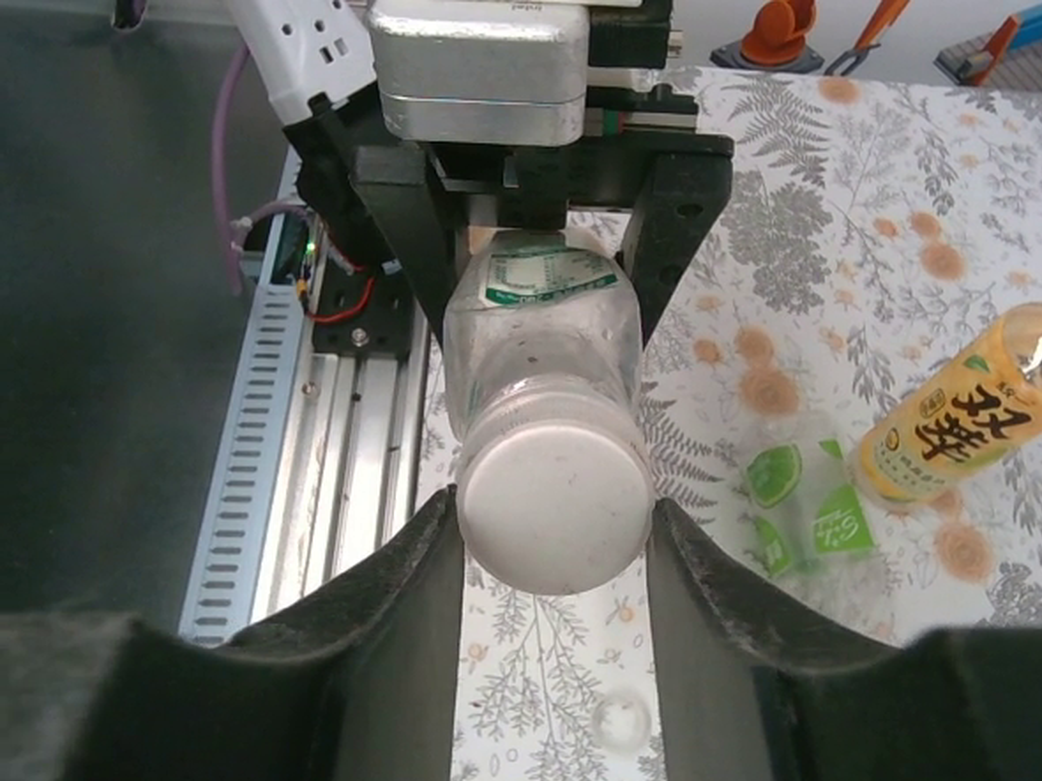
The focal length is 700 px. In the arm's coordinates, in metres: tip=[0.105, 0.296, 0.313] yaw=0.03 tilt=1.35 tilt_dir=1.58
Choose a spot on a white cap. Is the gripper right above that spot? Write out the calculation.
White cap: pixel (550, 495)
Spot straight below the gripper: (560, 510)
Offset right in the image ≈ -0.003 m
Offset up in the image ≈ -0.002 m
Image right, in the arm's axes = (cos(yaw), sin(yaw)) = (cos(0.03), sin(0.03)) = (1.000, 0.030)
Image up, in the arm's axes = (-sin(yaw), cos(yaw)) = (-0.030, 1.000)
Move = offset right × image right + offset up × image up = -0.003 × (1.000, 0.030) + (-0.002) × (-0.030, 1.000) = (-0.003, -0.002) m
New position = tip + move = (0.105, 0.296) + (-0.003, -0.002) = (0.102, 0.294) m
Distance to move = √((-0.003)² + (-0.002)²) = 0.004 m
Lined up (within 0.02 m)? 0.004 < 0.02, so yes
